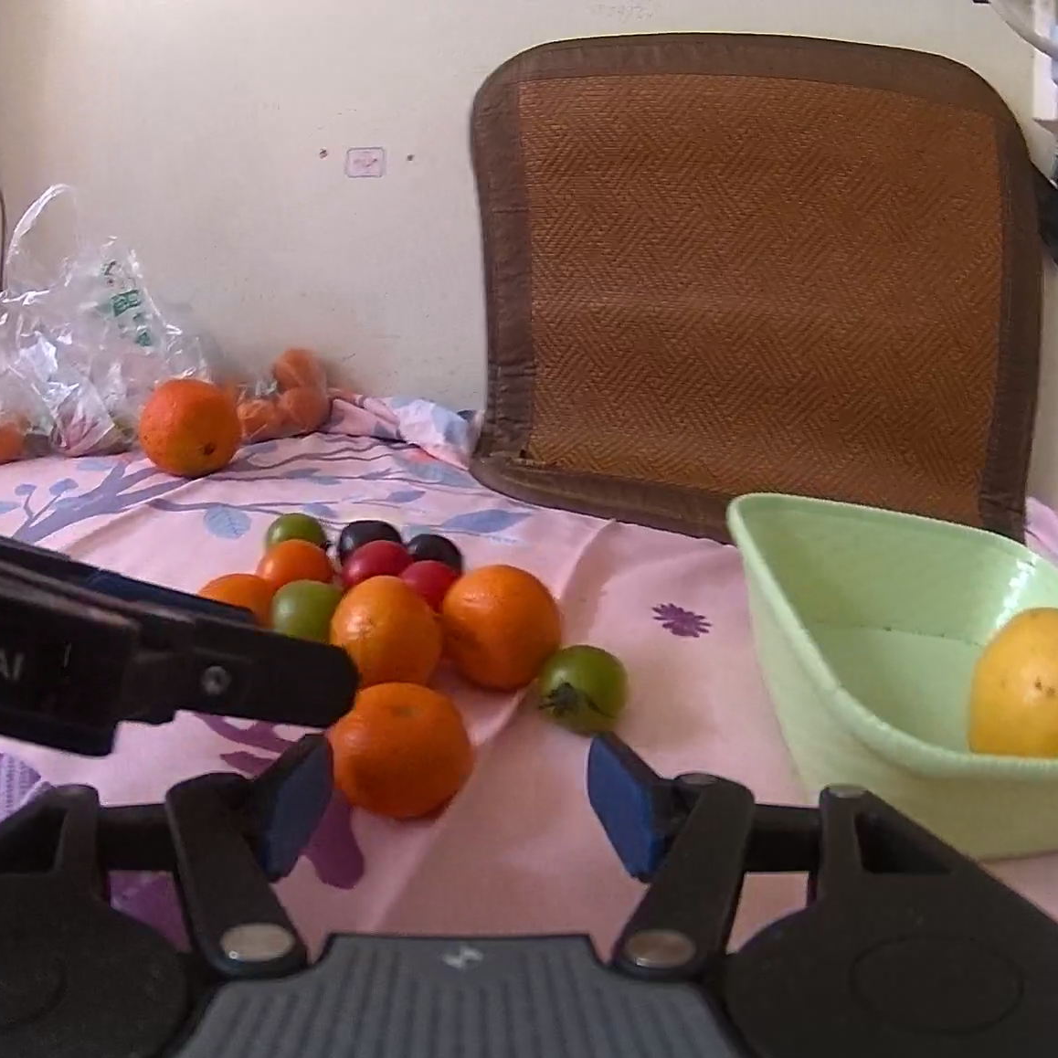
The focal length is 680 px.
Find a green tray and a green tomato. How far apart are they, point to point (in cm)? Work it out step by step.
Green tray: pixel (876, 612), depth ~ 26.8 cm
Green tomato: pixel (582, 682), depth ~ 20.0 cm
Offset across the image ~ 15.4 cm
Depth offset = 26.8 - 20.0 = 6.8 cm
Distance = sqrt(offset across the image**2 + depth offset**2) = sqrt(15.4**2 + 6.8**2) = 16.8 cm
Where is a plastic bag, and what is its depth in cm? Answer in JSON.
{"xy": [54, 365], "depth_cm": 44.8}
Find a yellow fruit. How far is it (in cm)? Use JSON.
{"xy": [1019, 686], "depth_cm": 15.2}
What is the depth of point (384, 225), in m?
0.466
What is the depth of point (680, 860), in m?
0.074
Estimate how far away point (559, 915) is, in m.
0.150
